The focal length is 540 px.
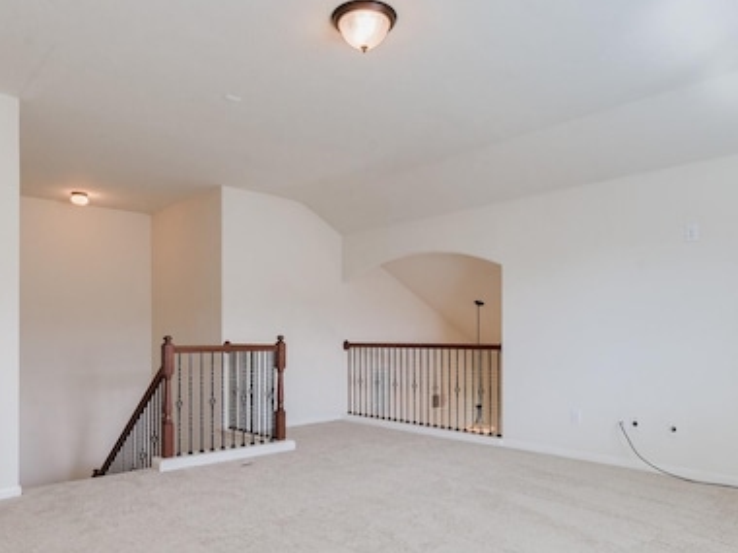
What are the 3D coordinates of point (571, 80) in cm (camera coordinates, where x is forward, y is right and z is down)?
(388, 138, -132)

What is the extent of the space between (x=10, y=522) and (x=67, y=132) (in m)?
3.18

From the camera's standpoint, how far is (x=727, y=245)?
4415 millimetres

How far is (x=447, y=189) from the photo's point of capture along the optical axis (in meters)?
5.95

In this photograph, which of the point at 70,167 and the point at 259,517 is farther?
the point at 70,167

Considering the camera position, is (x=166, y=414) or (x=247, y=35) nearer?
(x=247, y=35)

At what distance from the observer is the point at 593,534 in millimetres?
3139

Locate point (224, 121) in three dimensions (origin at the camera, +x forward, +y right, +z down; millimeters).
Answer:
(4533, -1198, -1262)

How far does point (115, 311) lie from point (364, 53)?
5491 millimetres

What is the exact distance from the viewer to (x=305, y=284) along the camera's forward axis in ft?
23.4

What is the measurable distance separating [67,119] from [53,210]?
2.98 meters

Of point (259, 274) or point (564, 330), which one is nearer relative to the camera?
point (564, 330)

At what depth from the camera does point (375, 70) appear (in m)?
3.73

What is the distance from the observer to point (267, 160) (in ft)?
18.2

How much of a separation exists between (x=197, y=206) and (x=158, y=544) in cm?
471

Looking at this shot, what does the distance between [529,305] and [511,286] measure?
0.92 feet

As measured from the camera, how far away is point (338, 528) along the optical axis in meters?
3.16

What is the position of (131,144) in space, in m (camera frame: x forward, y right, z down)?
(5.02, -2.20, -1.20)

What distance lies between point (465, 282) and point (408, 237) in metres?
1.45

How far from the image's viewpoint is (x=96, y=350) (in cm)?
709

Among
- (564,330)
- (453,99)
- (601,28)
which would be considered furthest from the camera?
(564,330)

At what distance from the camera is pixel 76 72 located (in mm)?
3656

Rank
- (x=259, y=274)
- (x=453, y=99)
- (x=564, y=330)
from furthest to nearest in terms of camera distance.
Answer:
1. (x=259, y=274)
2. (x=564, y=330)
3. (x=453, y=99)
